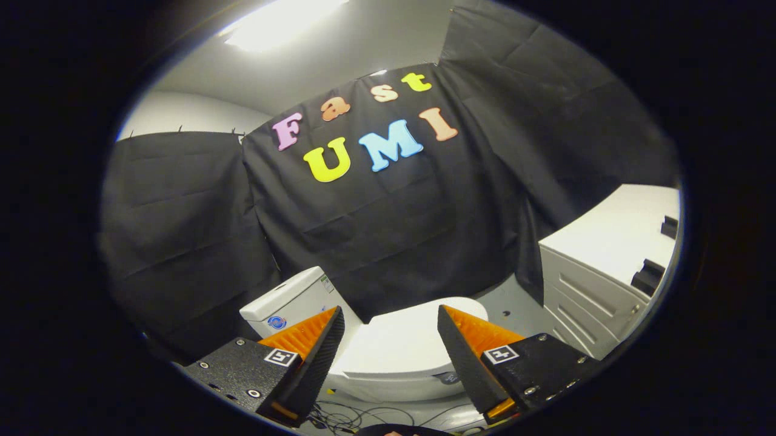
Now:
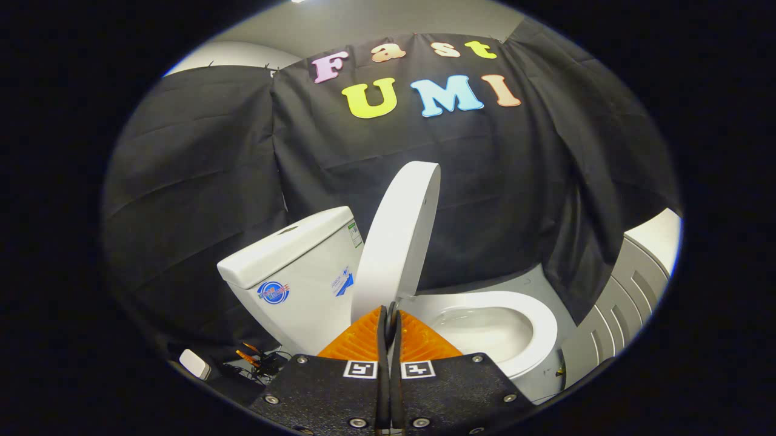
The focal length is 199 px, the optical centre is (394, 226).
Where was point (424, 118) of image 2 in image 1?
[375, 173]
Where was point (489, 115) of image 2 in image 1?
[430, 155]
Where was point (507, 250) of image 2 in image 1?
[477, 270]
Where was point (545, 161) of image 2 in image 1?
[491, 183]
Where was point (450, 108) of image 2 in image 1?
[394, 157]
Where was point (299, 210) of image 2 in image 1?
[289, 269]
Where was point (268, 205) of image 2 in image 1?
[264, 267]
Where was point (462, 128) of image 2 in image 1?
[409, 174]
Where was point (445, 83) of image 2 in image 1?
[387, 133]
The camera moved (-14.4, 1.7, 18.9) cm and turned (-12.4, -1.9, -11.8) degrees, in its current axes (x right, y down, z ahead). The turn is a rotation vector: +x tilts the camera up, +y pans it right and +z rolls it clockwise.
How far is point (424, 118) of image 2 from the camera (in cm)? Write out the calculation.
In image 1: (375, 173)
Lens distortion: too large to triangulate
Depth ≈ 89.4 cm
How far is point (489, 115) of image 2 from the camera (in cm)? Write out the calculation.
In image 1: (430, 155)
Lens distortion: too large to triangulate
Depth ≈ 83.5 cm
